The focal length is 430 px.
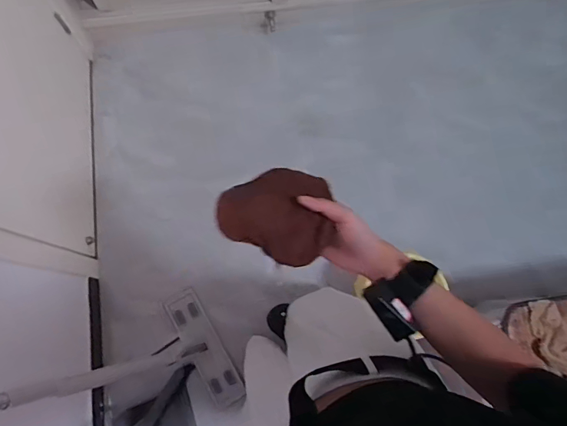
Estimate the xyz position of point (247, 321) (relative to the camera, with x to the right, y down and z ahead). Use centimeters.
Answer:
(-12.6, 38.1, 150.6)

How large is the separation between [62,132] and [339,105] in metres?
1.071

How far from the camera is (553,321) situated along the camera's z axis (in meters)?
1.043

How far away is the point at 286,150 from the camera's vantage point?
202.9cm

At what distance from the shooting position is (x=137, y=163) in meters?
1.694

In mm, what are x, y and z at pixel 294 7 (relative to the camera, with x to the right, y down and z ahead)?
(44, -809, 1679)

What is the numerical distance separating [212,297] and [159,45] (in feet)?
3.638

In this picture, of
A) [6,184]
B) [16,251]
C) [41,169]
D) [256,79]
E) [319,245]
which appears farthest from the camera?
[256,79]

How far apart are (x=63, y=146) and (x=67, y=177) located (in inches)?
4.22

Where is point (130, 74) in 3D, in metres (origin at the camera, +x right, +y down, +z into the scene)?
(-0.605, -0.548, 1.686)

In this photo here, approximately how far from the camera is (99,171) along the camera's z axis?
63.53 inches

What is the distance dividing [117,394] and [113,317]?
9.82 inches

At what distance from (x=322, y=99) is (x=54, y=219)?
1.142m

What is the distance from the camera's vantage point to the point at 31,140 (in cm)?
135.9

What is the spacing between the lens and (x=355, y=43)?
1.629m

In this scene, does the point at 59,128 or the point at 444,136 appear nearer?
the point at 59,128

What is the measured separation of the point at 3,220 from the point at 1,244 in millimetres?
213

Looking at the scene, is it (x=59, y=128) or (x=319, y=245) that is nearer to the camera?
(x=319, y=245)

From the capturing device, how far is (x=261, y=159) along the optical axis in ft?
6.750

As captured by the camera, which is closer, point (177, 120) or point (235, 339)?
point (235, 339)

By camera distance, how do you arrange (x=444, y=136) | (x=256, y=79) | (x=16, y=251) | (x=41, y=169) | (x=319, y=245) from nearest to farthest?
(x=319, y=245)
(x=16, y=251)
(x=41, y=169)
(x=444, y=136)
(x=256, y=79)

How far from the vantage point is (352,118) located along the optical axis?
1.819 meters

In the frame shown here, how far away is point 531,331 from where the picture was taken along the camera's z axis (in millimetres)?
1076
